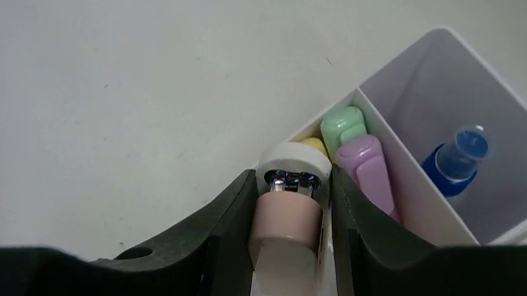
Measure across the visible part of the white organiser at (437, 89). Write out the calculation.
Real size ≈ 9.7 cm
Opposite edges: (368, 80), (517, 236)
Apparent size = √((517 − 368)² + (236 − 80)²) = 216 px
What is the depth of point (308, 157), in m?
0.134
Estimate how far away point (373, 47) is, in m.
0.351
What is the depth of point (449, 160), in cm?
17.3
